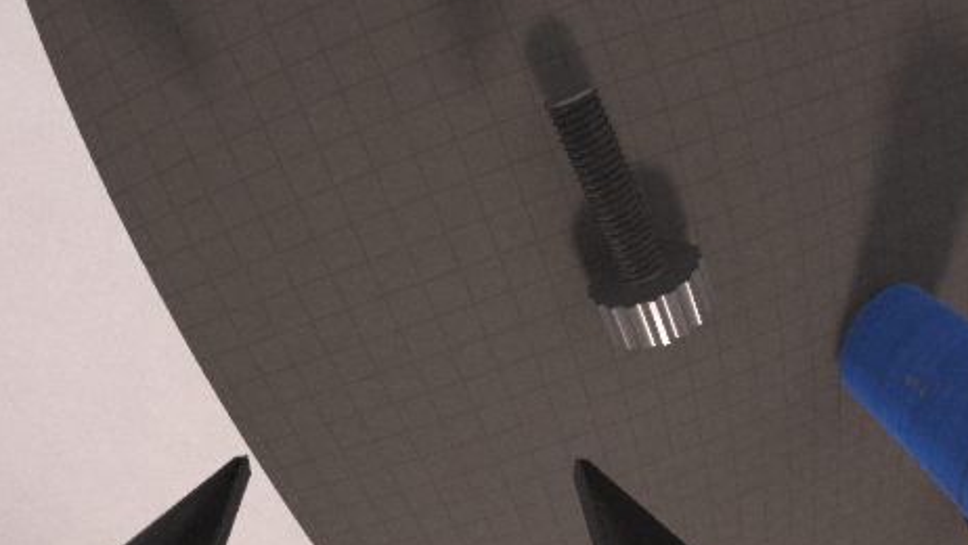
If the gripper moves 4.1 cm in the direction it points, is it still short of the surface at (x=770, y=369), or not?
yes
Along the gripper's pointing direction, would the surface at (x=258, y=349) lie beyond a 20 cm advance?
no
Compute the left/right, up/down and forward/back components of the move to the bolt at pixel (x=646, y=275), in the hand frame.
6.8 cm right, 1.7 cm up and 6.5 cm forward, relative to the hand.
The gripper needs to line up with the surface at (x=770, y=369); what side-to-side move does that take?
Something like 14.0 cm right.
